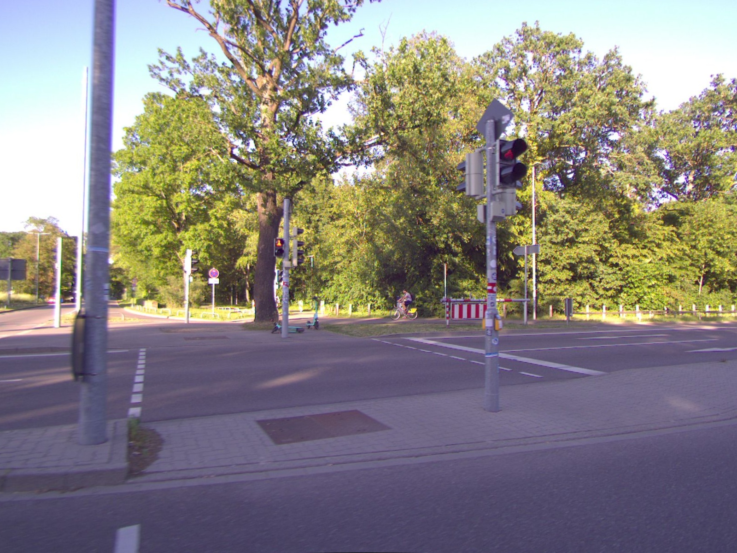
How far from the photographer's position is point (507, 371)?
833cm

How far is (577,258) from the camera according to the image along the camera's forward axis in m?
39.3

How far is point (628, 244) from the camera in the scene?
36724 mm

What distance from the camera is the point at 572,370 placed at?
8416mm

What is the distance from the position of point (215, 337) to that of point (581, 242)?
30.8m

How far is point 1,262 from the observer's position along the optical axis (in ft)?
154

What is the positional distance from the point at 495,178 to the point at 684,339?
42.3ft

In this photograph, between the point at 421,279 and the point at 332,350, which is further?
the point at 421,279

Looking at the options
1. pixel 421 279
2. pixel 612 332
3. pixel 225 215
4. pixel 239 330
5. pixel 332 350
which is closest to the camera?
pixel 332 350

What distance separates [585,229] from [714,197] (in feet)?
71.7

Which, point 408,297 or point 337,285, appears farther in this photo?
point 337,285

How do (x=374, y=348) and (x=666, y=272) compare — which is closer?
(x=374, y=348)

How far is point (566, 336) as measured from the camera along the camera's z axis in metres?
15.0

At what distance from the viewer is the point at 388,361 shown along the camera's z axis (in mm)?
9125

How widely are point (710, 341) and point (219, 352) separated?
14.4 meters

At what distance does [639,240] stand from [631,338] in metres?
26.8

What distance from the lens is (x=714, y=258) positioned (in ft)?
125

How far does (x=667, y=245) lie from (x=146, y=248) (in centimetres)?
4522

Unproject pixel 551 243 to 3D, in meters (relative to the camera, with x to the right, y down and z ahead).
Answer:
(13.15, -2.26, 32.75)

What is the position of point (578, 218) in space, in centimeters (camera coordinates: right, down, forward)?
(1665, -439, 3600)

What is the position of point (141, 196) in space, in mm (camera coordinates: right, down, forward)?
(-20484, -6943, 40803)

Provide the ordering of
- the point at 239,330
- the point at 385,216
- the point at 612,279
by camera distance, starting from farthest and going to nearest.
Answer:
the point at 612,279 > the point at 385,216 > the point at 239,330

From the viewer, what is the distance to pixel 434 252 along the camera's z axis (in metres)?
31.7
